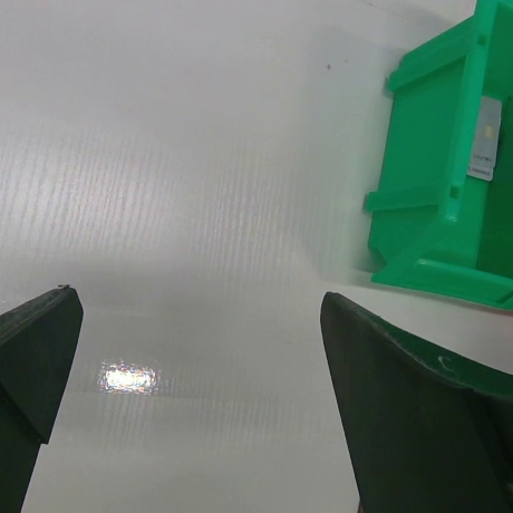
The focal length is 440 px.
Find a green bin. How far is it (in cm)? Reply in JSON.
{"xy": [438, 220], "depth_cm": 23.9}
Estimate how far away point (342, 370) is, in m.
0.122
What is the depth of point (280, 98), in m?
0.294
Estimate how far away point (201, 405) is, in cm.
28.1
